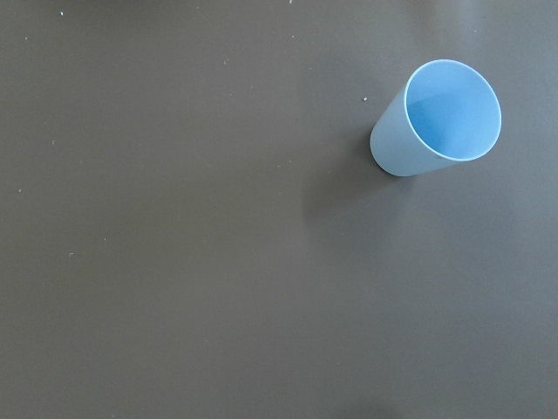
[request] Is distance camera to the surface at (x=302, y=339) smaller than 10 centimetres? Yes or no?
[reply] no
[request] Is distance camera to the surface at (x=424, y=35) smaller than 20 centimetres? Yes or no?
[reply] no
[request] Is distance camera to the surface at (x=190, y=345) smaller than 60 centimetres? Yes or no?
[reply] yes
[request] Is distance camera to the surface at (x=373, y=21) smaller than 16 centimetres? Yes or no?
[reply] no
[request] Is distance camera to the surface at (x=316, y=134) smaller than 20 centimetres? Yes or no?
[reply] no
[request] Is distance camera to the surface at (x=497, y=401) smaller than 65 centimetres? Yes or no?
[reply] yes
